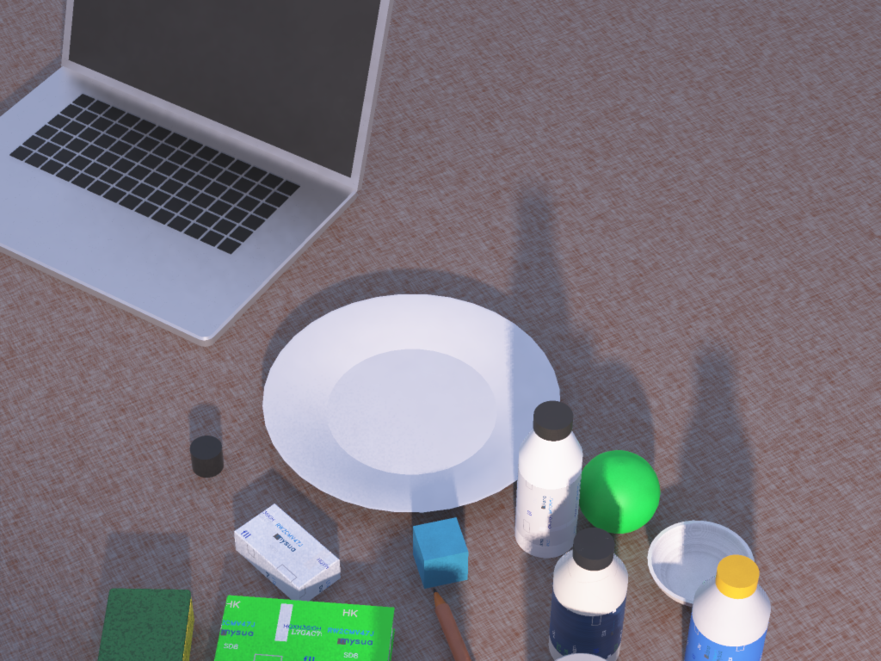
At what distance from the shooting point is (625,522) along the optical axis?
1.569 metres

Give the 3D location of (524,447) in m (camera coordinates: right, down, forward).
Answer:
(0.064, 0.089, 1.527)

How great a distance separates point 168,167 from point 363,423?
37.6cm

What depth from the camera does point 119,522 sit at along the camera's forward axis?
1.611 meters

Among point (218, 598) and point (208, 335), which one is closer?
point (218, 598)

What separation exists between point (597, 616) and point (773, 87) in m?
0.754

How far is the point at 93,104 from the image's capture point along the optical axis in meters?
1.969

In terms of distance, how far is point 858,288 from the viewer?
1808mm

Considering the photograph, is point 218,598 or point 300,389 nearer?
point 218,598

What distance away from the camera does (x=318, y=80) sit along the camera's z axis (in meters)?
1.860

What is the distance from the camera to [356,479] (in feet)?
5.346

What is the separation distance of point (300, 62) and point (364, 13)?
90mm

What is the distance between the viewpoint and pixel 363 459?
65.16 inches

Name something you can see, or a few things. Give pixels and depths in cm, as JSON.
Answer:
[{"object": "box", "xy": [287, 554], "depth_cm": 155.7}]

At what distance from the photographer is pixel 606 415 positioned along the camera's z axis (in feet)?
5.567

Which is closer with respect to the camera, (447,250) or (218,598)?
(218,598)

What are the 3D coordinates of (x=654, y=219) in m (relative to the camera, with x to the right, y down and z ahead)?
(0.201, -0.104, 1.873)

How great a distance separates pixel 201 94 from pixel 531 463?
611mm
